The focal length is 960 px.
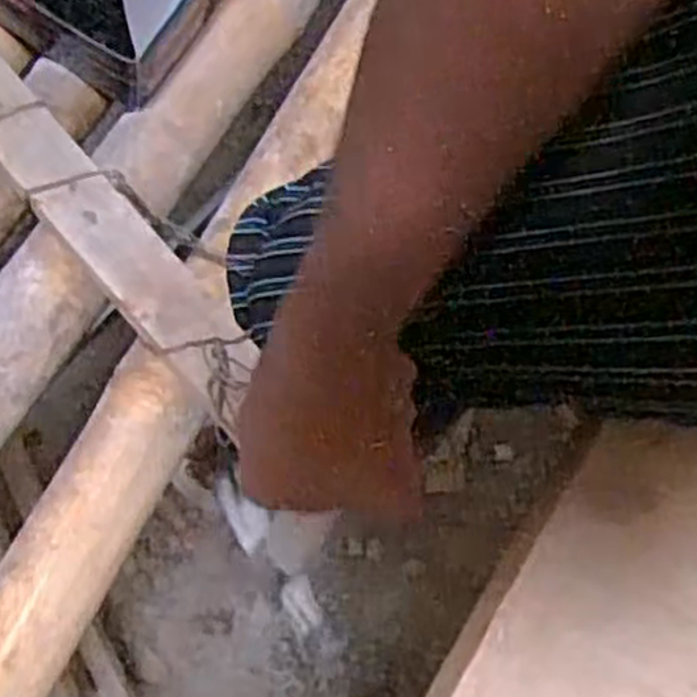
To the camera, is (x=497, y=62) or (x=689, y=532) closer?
(x=497, y=62)

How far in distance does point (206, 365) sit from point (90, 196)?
11.3cm

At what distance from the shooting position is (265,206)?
544 millimetres

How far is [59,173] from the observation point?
509 millimetres

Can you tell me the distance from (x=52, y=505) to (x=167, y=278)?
0.132 m

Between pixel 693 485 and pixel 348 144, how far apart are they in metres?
0.261

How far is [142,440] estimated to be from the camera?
0.519 meters

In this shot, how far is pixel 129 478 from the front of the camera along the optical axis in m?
0.516

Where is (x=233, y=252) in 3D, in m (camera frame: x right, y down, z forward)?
(-0.066, -0.055, 0.542)

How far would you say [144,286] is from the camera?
1.666 feet

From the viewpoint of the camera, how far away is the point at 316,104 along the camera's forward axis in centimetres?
57.2

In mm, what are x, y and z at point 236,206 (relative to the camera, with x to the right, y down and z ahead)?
(-66, -84, 558)

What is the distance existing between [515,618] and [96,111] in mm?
368

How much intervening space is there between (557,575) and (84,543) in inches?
9.34

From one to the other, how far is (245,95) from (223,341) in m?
0.177

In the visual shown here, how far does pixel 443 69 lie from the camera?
0.317 meters

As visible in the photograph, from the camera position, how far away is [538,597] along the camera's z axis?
18.39 inches

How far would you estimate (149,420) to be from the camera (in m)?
0.522

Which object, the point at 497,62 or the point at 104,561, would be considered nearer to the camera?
the point at 497,62

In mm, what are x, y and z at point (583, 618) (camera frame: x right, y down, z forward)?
(108, 123, 467)
